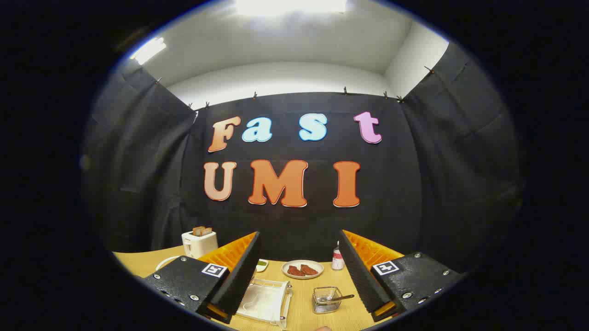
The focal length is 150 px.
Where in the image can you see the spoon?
(339, 298)

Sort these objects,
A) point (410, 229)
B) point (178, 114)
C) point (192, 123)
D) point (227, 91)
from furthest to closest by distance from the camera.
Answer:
point (227, 91), point (192, 123), point (178, 114), point (410, 229)

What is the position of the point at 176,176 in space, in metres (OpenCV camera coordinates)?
(-0.907, 0.045, 0.845)

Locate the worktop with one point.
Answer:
[303, 312]

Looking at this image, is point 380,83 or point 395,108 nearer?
point 395,108

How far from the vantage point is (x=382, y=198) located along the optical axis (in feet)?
2.52

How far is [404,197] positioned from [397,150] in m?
0.36

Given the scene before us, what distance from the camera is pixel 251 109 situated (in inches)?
41.05

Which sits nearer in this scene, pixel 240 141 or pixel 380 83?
pixel 240 141

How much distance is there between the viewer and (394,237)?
688 mm

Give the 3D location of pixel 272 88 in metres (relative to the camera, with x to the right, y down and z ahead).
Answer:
(-0.267, -0.969, 1.291)

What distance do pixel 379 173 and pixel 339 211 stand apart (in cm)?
35.5

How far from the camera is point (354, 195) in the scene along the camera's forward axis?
2.605 ft

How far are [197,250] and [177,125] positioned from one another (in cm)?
106.5

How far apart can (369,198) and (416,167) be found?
17.48 inches

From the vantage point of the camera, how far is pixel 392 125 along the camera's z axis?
0.91 m

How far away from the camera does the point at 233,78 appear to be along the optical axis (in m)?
1.39

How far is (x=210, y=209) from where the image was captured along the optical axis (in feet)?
2.78

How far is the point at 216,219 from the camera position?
2.707ft
